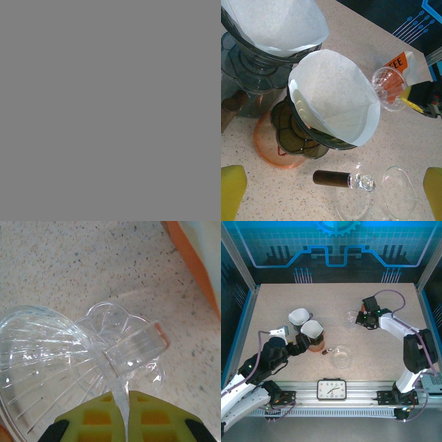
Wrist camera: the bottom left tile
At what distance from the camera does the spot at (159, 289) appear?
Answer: ~17.0 centimetres
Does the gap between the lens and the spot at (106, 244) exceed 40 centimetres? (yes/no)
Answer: No
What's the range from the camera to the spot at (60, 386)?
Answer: ~19.1 centimetres
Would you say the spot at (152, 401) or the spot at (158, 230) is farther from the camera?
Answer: The spot at (158, 230)
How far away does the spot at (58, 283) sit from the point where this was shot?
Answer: ~22.2 centimetres
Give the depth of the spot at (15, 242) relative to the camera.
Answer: ~25.2 centimetres
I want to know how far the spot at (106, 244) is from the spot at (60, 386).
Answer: ~15.8 centimetres
